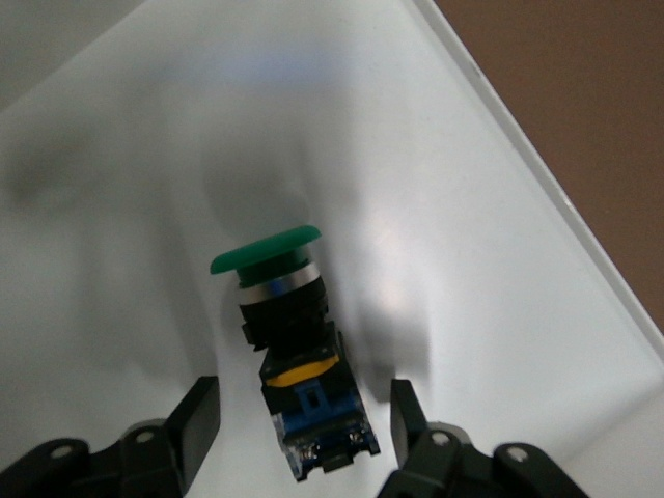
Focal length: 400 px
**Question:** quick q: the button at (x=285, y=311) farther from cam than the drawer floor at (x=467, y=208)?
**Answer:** no

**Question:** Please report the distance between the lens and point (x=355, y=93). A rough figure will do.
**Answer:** Point (x=355, y=93) sits about 15 cm away.

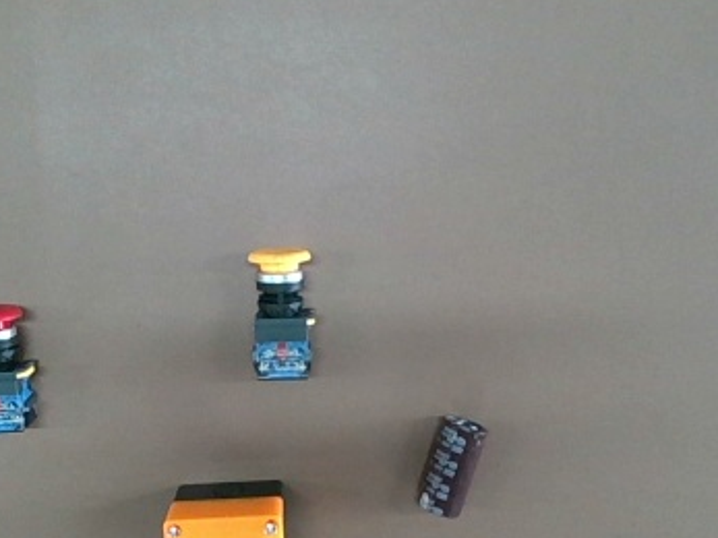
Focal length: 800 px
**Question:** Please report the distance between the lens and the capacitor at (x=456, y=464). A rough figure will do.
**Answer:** The capacitor at (x=456, y=464) sits about 51 cm away.

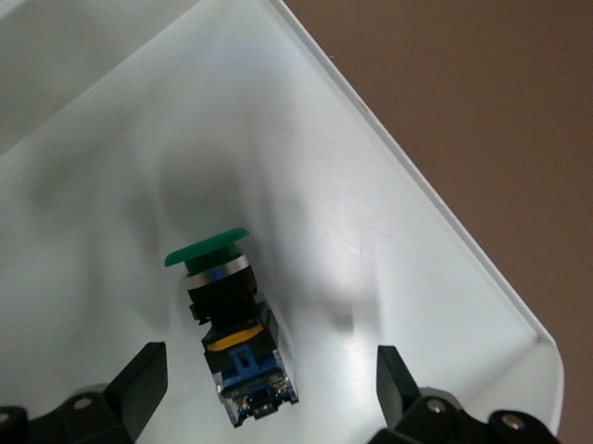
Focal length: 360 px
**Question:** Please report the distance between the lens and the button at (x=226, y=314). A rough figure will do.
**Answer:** The button at (x=226, y=314) sits about 15 cm away.

